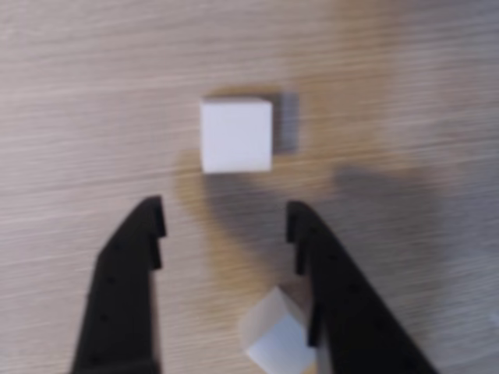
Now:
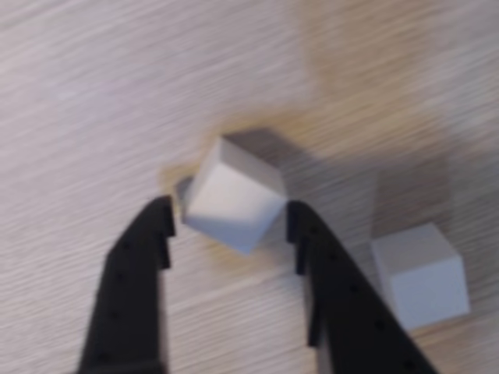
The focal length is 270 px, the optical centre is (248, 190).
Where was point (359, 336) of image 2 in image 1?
on the gripper
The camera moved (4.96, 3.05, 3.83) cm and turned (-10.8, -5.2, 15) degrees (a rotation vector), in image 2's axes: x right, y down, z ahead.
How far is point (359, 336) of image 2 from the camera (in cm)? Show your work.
Same point in image 1: it moves with the camera, so can't triangulate
Depth by eye: about 7.2 cm
